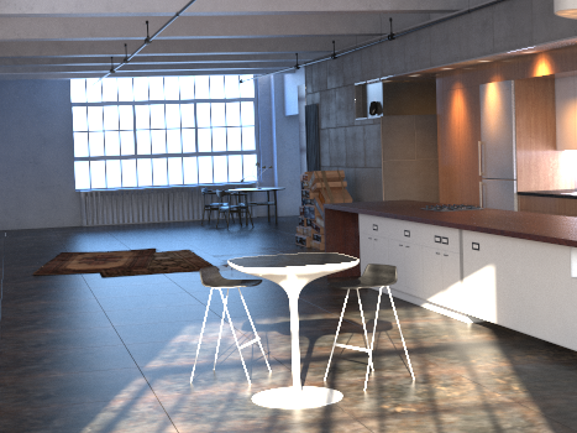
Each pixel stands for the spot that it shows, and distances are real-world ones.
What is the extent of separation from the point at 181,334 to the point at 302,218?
9315 mm

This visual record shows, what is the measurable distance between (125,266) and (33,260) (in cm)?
252

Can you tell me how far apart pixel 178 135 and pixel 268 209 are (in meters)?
3.34

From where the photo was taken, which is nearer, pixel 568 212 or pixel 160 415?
pixel 160 415

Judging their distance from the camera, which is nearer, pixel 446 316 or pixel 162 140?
pixel 446 316

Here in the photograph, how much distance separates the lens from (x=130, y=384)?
8119mm

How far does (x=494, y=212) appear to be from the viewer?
11318mm

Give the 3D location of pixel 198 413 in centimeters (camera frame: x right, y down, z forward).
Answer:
(-59, 128, 713)

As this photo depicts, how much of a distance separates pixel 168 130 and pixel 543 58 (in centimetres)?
1539

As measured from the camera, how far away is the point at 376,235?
41.3ft

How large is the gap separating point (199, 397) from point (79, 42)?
1267 cm

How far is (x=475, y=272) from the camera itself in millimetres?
9947

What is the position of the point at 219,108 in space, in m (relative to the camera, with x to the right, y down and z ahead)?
(-1.74, -2.71, 27.37)

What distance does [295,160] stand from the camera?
27416 millimetres

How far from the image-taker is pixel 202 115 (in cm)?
2728

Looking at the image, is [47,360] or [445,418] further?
[47,360]

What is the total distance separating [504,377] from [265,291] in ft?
18.2

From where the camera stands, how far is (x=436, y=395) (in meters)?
7.42

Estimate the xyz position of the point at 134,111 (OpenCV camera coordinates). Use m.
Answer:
(-3.81, -2.57, 26.84)

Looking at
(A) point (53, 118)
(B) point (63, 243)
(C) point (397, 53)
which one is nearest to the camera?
(C) point (397, 53)

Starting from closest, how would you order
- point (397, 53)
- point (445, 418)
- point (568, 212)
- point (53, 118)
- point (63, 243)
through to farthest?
point (445, 418)
point (568, 212)
point (397, 53)
point (63, 243)
point (53, 118)

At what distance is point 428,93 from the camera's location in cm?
1748

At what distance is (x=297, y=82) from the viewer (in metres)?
25.9
